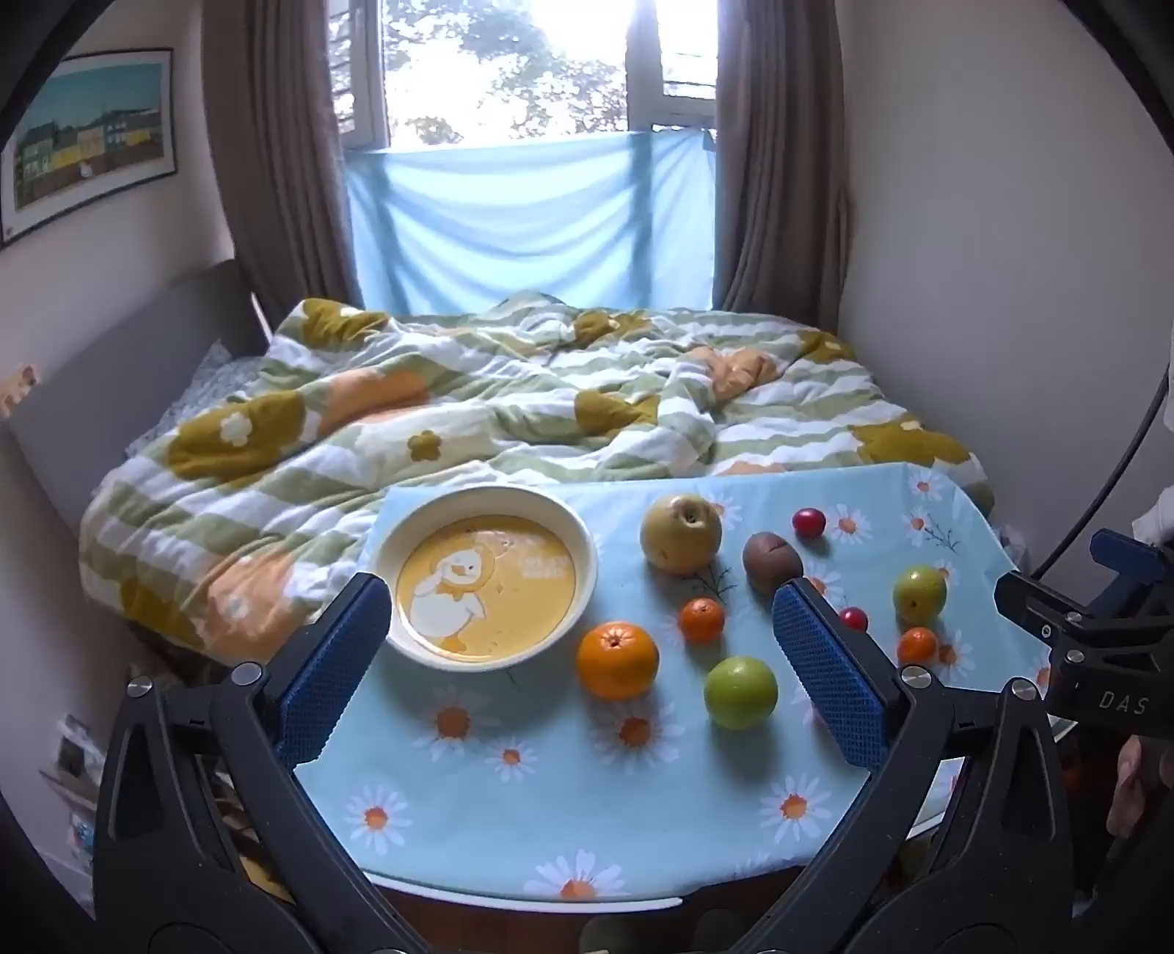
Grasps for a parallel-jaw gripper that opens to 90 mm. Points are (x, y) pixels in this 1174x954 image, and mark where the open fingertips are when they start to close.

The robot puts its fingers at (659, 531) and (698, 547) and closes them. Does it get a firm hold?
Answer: No

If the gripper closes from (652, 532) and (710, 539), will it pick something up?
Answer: No

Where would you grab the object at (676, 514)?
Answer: [[630, 531], [731, 545]]

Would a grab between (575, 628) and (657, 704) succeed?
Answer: No

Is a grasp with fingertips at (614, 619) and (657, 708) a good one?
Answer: Yes

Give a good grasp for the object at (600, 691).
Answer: [[563, 665], [672, 668]]

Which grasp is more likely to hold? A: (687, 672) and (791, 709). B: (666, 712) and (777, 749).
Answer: A

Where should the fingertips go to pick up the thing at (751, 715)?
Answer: [[693, 674], [779, 723]]

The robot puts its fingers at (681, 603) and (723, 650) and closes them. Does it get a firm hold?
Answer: Yes

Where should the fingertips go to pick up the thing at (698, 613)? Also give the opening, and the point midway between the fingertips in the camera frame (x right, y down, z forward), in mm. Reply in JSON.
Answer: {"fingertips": [[666, 618], [732, 636]], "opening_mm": 56, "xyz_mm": [92, 143, 333]}

